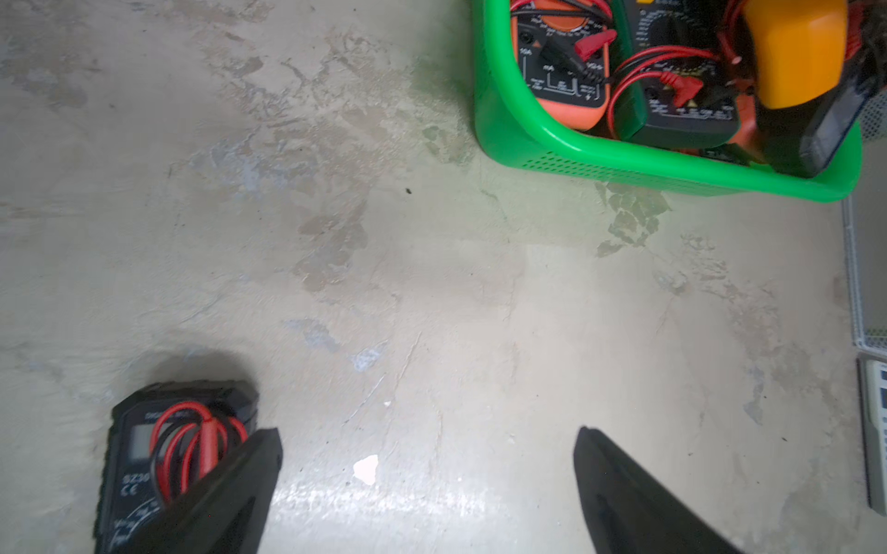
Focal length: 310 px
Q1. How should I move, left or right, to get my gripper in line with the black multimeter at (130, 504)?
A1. Left.

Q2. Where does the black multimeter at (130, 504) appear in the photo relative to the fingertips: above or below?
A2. Below.

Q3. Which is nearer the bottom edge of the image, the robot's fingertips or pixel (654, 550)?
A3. Pixel (654, 550).

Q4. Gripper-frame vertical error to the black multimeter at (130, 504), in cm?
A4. Down: 8.3 centimeters.

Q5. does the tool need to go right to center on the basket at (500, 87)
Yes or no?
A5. Yes.

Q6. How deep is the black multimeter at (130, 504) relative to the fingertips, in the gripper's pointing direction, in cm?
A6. About 2.8 centimeters.

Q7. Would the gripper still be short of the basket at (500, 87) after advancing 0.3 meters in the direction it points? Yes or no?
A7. No.

